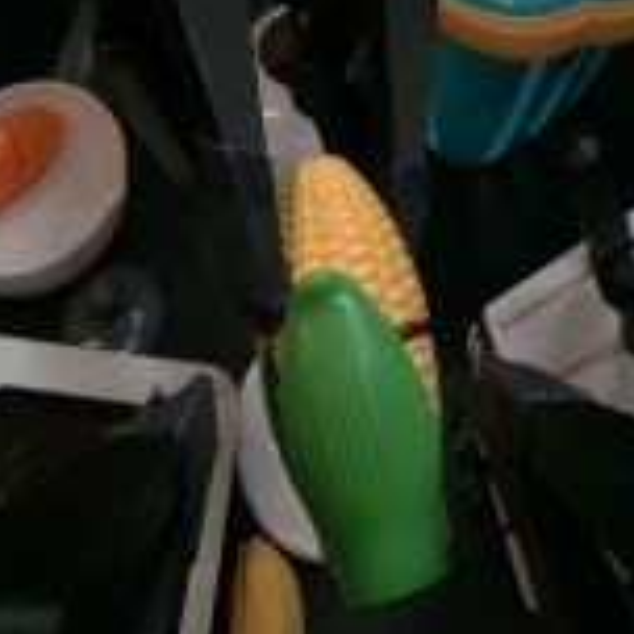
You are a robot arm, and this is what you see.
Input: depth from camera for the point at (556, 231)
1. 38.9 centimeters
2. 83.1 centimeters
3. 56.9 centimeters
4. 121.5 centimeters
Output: 1
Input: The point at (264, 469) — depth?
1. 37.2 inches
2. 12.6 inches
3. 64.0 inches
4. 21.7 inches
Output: 2
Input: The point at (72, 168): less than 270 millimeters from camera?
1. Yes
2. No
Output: 2
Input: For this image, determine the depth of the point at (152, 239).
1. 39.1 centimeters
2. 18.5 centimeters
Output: 1
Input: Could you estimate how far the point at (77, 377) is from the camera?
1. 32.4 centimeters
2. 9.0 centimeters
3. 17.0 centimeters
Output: 1
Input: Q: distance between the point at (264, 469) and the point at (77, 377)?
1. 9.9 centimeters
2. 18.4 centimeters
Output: 1
